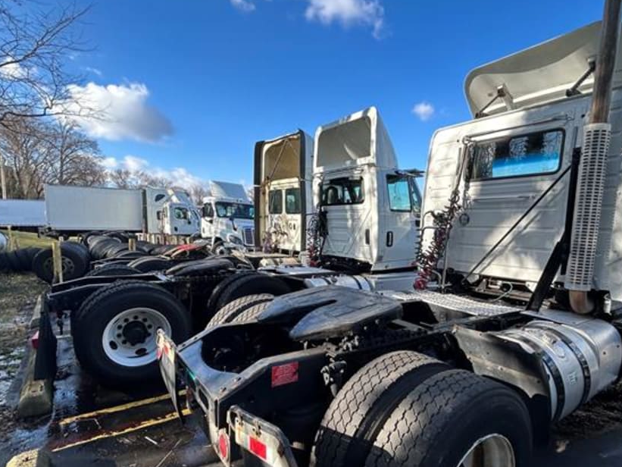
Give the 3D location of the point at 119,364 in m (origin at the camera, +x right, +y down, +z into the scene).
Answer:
(-2.00, 1.40, 4.51)

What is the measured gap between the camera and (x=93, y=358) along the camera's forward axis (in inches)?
173

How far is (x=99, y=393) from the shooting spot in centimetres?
466

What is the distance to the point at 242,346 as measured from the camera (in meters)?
3.07

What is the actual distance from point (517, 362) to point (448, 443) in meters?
0.97

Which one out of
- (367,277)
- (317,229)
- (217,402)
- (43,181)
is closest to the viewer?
(217,402)

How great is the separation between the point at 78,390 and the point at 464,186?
486 cm

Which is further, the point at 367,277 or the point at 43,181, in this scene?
the point at 43,181

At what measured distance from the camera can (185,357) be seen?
2570 millimetres

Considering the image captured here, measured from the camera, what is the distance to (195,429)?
373cm

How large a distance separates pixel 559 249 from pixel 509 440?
2.24 m

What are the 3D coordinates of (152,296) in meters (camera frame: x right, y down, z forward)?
(-1.70, 0.71, 4.68)

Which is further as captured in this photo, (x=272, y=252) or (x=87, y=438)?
(x=272, y=252)

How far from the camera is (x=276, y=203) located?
8679 mm

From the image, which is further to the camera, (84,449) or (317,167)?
(317,167)

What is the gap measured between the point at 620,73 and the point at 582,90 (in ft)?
1.48

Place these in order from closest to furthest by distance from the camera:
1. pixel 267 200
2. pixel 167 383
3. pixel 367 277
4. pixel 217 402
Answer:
pixel 217 402 → pixel 167 383 → pixel 367 277 → pixel 267 200

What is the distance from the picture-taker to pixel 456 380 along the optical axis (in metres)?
1.88

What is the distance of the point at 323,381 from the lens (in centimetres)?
225

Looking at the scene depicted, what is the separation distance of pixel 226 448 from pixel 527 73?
14.6 ft

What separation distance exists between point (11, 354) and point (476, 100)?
22.7ft

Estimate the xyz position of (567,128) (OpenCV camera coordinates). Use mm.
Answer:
(2404, -983, 3630)

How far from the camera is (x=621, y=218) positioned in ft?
10.6
